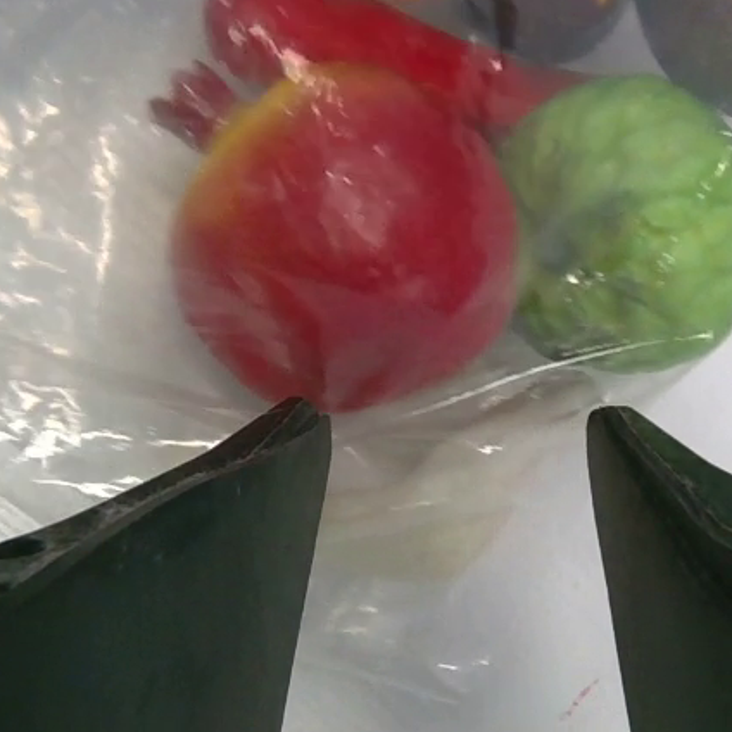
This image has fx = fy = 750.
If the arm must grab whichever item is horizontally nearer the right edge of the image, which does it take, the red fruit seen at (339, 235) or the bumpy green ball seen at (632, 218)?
the bumpy green ball
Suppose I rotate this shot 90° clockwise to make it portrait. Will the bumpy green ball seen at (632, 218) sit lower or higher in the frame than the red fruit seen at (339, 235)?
lower
